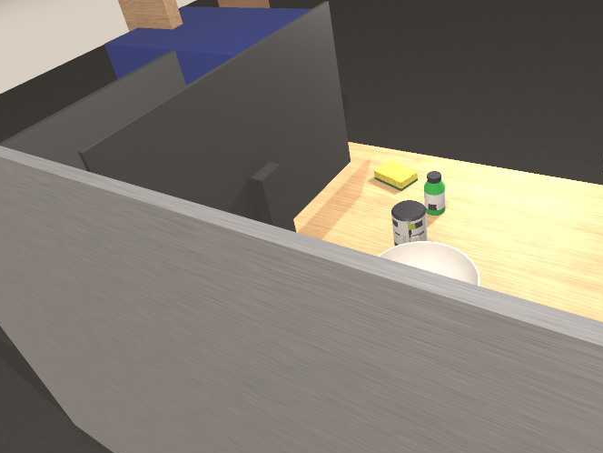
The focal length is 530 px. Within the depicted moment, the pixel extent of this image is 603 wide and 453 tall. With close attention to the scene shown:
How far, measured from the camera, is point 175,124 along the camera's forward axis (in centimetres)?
74.7

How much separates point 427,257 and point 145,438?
0.797 m

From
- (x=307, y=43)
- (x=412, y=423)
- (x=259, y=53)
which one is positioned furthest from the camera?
(x=307, y=43)

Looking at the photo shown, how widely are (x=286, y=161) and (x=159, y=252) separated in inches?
16.25

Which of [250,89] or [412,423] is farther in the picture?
[250,89]

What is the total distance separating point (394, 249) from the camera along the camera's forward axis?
1015mm

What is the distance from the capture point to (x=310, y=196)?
3.534ft

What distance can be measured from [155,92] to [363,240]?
0.928m

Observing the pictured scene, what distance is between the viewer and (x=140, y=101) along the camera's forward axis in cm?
165.6

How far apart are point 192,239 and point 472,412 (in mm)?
317

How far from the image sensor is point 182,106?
2.460 ft

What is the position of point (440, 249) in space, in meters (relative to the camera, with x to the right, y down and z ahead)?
(0.263, 0.043, 1.002)

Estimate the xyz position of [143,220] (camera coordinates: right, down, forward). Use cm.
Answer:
(-17.6, -0.7, 59.7)

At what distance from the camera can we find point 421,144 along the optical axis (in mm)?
2776

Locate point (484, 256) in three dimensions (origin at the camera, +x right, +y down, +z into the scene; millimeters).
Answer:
(365, 60, 1056)

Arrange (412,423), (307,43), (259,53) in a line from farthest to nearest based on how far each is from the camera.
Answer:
(307,43) → (259,53) → (412,423)

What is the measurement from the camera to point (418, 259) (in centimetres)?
102.5

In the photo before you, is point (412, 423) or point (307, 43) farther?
point (307, 43)

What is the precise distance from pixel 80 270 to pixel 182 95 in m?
0.315

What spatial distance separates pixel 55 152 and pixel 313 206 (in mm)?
745

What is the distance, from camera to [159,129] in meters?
0.726

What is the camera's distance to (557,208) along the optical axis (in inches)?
44.51
